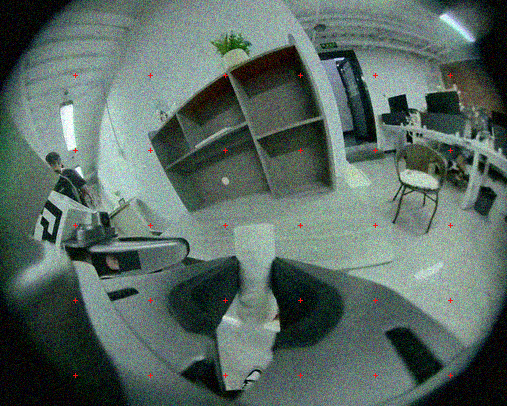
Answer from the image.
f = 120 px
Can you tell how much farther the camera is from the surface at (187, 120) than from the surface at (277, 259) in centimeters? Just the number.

38.2

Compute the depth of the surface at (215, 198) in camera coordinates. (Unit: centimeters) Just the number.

80.4

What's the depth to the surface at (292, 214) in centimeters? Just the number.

39.4

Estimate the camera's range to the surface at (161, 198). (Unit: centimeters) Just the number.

104.8

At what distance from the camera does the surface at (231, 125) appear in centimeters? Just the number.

51.9

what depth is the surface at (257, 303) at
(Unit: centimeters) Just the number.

8.7

